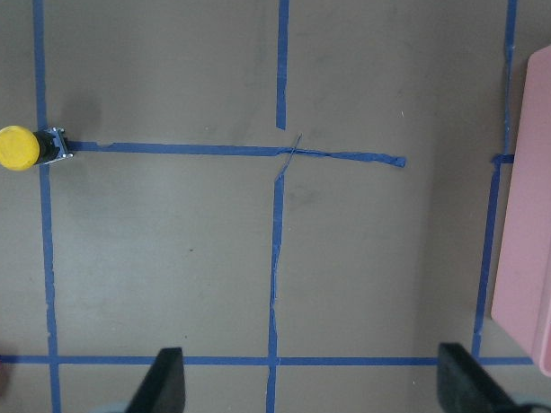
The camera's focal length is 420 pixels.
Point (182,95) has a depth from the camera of 42.5 centimetres.
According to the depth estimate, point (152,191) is 43.9 centimetres from the camera.
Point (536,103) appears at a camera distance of 41.5 centimetres.
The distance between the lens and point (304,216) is 45.0 centimetres.
